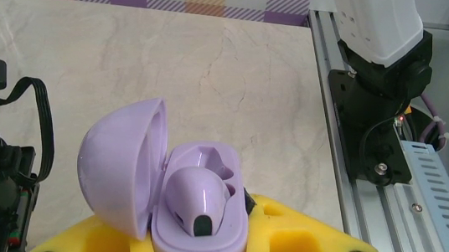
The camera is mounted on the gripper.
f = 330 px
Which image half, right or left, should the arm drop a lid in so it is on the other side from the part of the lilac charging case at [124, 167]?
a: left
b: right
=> b
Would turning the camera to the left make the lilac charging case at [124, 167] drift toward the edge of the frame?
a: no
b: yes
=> a
